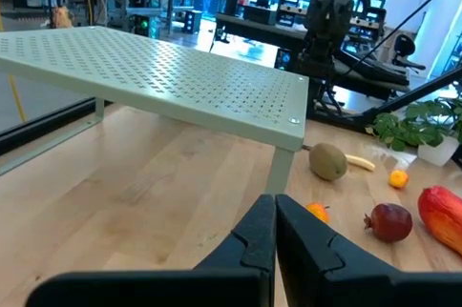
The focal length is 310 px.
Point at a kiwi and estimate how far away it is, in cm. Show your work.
Position in the image: (327, 157)
Opposite edges: (309, 162), (346, 162)
Size in pixels = 346 - 309 = 37 px
Physical size: about 5.6 cm
Distance from the camera = focal length * physical size / size in pixels = 310 * 5.6 / 37 = 46.9 cm
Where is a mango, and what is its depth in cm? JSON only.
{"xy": [458, 224], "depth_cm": 37.3}
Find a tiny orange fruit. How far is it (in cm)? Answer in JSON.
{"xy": [399, 177], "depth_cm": 50.3}
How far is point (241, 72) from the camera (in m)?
0.352
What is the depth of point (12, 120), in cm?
210.8
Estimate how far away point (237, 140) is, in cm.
54.8
